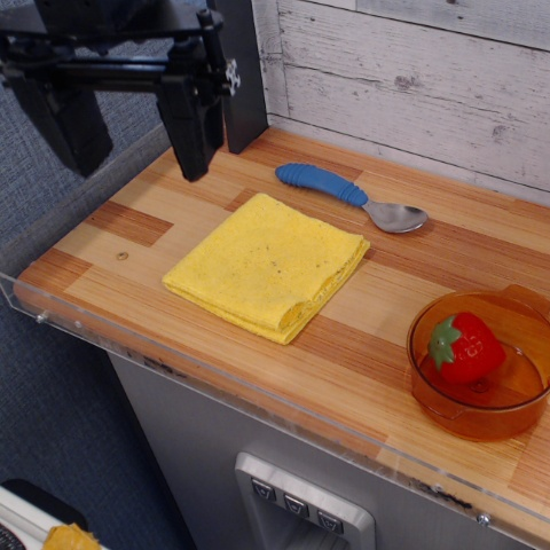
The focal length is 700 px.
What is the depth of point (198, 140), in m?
0.27
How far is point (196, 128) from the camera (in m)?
0.27
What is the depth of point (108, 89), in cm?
27.4
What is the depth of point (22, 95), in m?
0.27
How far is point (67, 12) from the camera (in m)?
0.24
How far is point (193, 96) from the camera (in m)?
0.26
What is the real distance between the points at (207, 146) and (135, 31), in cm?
5.8
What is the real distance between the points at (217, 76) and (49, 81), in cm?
7.1
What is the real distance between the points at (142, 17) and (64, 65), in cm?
4.4
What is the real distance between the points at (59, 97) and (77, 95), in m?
0.01
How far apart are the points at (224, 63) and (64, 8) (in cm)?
5.7
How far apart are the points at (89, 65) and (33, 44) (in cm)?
2.5
